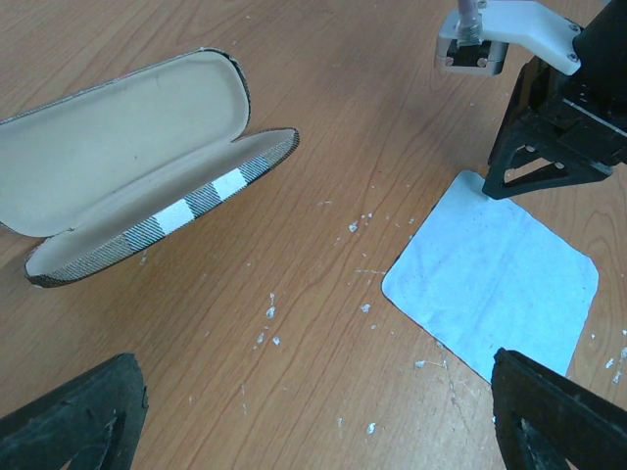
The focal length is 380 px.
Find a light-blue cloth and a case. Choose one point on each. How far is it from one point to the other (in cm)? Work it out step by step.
Light-blue cloth: pixel (484, 276), depth ≈ 27.1 cm
Case: pixel (110, 166), depth ≈ 22.1 cm
Gap across the image ≈ 24.9 cm
Depth gap = 27.1 - 22.1 = 5.0 cm
Total distance = sqrt(gap across the image^2 + depth gap^2) = sqrt(24.9^2 + 5.0^2) = 25.4 cm
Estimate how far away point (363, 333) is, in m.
0.233
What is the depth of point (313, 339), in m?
0.225
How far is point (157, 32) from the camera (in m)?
0.294
